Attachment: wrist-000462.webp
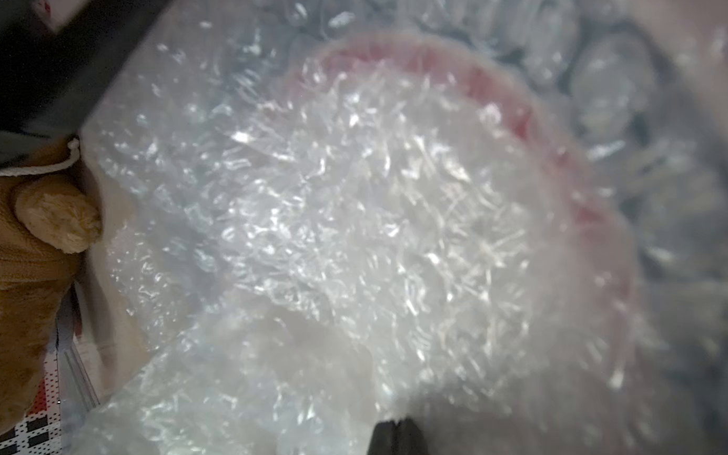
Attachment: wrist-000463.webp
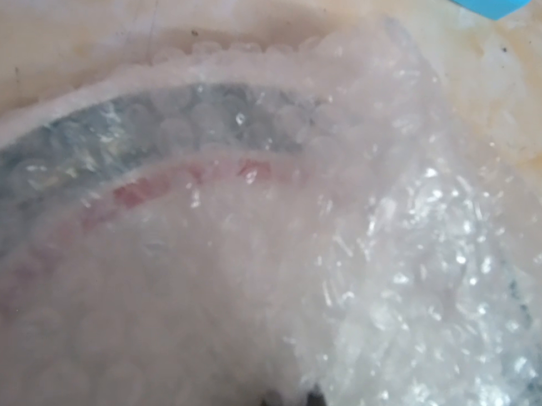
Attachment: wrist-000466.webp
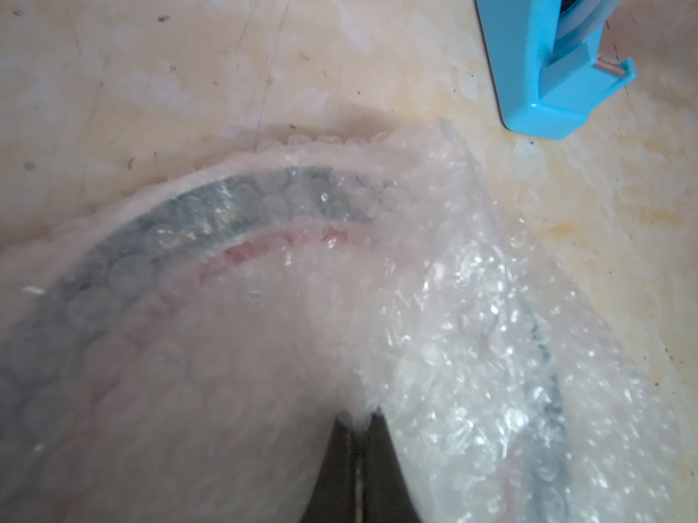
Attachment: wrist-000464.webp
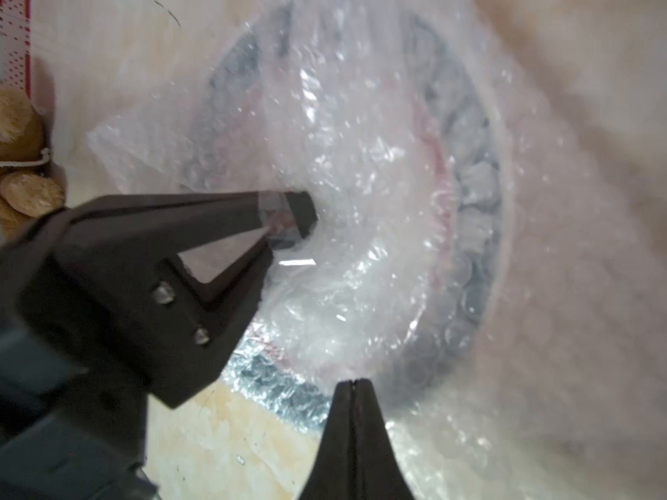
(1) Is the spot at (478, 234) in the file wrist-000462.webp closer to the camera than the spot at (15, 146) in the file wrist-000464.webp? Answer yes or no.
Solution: Yes
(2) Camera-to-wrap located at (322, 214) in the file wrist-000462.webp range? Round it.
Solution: 10cm
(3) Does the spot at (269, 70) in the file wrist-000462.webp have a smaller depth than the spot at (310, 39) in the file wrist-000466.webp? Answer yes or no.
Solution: Yes
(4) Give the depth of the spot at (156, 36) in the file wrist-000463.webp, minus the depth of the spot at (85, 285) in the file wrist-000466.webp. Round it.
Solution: 3cm
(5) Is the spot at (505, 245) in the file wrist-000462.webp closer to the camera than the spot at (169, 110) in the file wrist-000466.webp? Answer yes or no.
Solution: Yes
